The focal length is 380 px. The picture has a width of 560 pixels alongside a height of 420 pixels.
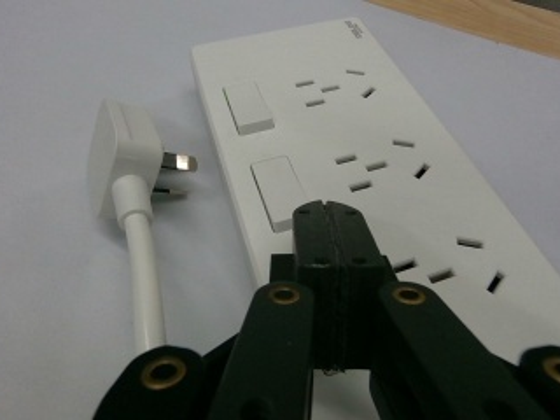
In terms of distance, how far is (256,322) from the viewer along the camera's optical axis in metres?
0.06

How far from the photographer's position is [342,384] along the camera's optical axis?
79 millimetres

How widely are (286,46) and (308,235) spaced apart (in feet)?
0.39

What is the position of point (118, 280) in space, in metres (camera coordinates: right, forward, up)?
(-0.058, 0.138, -0.025)

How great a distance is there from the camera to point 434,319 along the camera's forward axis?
2.41 inches

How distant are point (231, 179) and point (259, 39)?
0.08 meters

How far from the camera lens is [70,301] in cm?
13.4

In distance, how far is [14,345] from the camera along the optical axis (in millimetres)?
126

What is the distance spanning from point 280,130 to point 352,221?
0.06 metres

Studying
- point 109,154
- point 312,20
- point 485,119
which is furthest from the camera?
point 312,20

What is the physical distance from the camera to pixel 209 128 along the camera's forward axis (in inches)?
6.08

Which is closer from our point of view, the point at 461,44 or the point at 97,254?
the point at 97,254

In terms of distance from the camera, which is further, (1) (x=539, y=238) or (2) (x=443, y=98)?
(2) (x=443, y=98)

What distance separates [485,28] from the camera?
0.26 meters

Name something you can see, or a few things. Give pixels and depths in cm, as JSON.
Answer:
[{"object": "power strip", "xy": [377, 158], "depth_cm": 13.5}]

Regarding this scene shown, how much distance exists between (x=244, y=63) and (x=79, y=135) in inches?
3.28

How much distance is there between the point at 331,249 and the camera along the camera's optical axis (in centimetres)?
7.9

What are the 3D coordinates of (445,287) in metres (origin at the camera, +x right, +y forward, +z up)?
(0.048, 0.107, -0.022)
